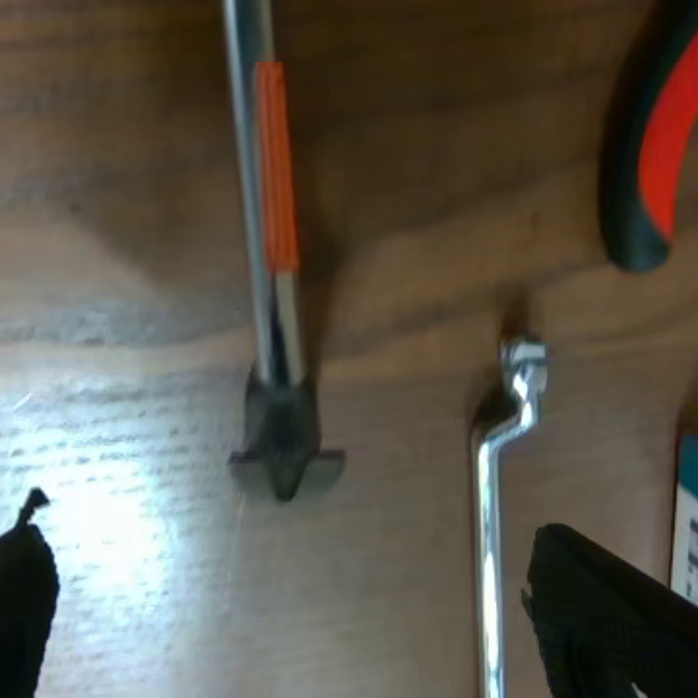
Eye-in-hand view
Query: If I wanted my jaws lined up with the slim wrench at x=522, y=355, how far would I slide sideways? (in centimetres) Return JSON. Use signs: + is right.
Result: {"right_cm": 5.3}
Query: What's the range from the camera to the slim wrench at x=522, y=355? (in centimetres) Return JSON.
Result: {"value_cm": 14.3}
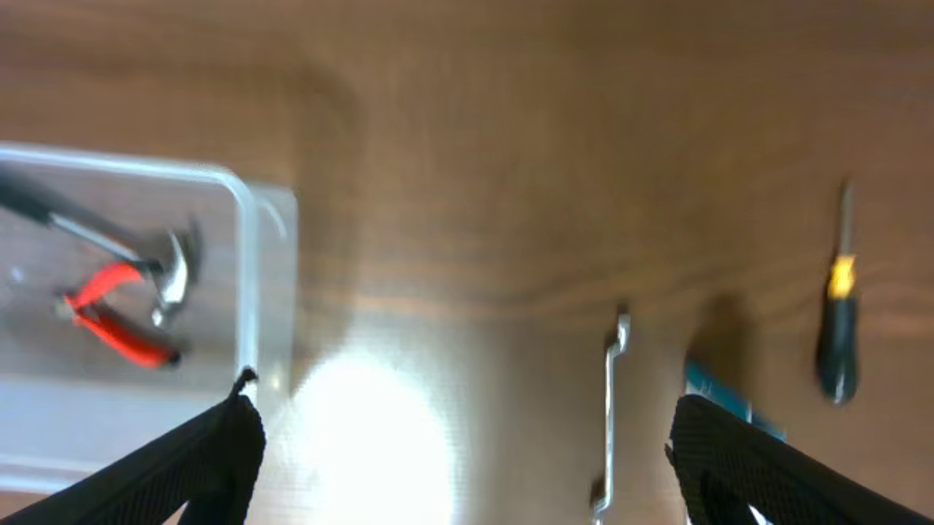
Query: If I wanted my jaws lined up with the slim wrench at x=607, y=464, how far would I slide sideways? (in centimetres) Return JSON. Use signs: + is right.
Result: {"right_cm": 10.8}
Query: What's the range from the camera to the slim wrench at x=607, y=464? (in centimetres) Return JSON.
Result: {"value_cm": 35.4}
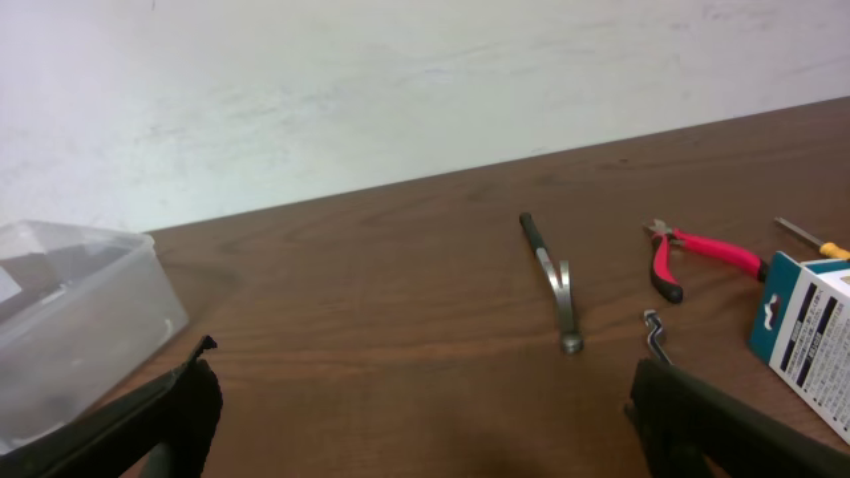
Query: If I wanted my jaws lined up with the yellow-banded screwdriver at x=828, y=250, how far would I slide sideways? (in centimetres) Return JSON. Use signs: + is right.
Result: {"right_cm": 29.8}
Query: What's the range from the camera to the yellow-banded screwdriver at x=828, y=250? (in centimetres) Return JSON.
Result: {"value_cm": 31.5}
